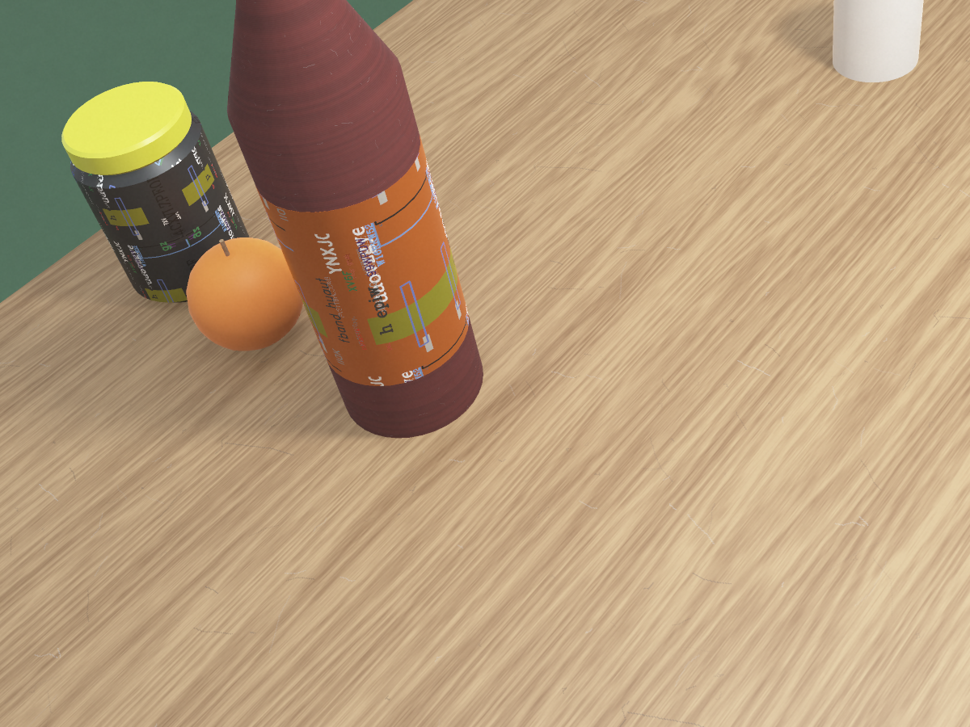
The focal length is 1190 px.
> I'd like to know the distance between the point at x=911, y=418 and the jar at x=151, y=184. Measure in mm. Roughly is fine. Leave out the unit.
412
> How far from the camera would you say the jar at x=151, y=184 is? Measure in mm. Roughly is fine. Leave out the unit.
649
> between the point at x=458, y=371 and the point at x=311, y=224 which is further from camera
point at x=458, y=371
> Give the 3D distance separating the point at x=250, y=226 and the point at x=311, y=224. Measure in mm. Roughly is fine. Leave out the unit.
261
